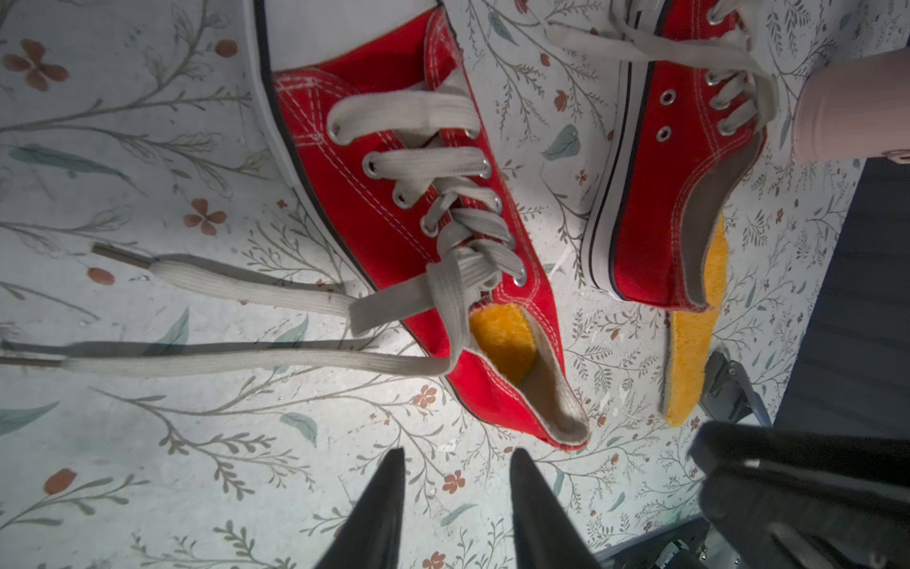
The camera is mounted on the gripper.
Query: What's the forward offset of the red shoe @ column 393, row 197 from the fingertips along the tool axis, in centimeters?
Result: About 6.2 cm.
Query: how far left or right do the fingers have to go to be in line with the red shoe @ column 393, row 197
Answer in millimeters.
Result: 23 mm to the left to line up with the red shoe @ column 393, row 197.
